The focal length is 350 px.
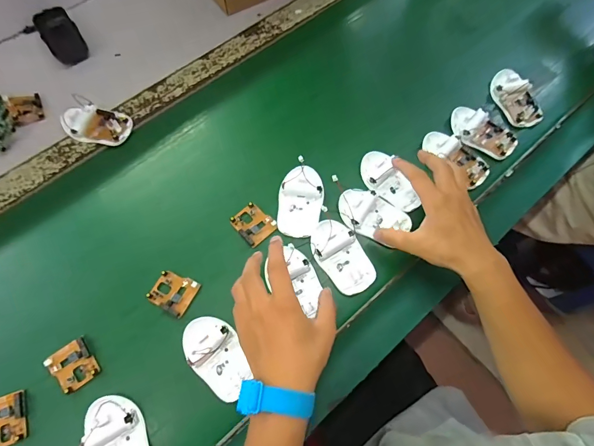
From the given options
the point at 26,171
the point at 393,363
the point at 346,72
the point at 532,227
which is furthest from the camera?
the point at 532,227

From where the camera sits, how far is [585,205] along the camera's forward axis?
71.3 cm

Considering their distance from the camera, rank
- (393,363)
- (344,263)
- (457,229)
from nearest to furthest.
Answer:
(457,229)
(344,263)
(393,363)

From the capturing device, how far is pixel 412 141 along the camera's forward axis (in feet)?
1.989

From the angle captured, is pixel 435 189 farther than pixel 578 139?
No

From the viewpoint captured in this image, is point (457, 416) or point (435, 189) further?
point (457, 416)

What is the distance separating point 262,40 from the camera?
0.577 metres

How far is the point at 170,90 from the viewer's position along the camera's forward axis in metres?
0.540

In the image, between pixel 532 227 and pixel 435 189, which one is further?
pixel 532 227

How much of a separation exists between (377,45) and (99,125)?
498 mm

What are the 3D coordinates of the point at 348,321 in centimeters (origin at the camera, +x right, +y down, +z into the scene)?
(6.3, 11.9, 42.0)

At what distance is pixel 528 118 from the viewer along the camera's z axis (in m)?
0.517

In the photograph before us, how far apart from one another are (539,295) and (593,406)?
806 millimetres

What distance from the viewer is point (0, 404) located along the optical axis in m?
0.385

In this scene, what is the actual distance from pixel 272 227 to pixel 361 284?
0.441 feet

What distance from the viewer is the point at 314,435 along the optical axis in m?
0.588

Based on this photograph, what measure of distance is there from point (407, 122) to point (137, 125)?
1.445 feet

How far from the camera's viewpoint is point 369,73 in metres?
0.658

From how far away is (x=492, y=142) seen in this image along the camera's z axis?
499 millimetres

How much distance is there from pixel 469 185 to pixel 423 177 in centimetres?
12.5

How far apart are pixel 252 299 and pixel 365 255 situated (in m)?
0.167

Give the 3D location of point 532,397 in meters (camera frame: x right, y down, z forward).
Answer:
(0.241, 0.179, 0.355)

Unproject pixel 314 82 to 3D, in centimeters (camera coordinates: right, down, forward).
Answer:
(3.5, -27.7, 69.4)
